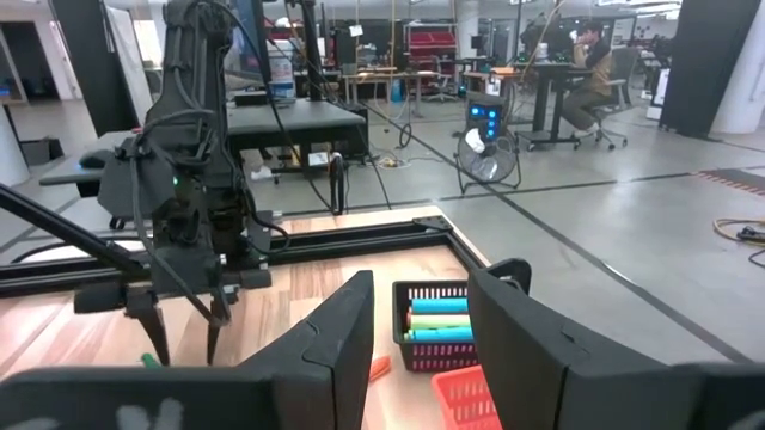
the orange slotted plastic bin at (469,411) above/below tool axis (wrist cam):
Down 23.4 centimeters
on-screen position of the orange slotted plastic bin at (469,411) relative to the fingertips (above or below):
Below
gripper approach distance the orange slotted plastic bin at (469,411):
17.1 centimeters
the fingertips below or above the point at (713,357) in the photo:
Above
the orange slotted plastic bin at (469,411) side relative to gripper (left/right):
Right
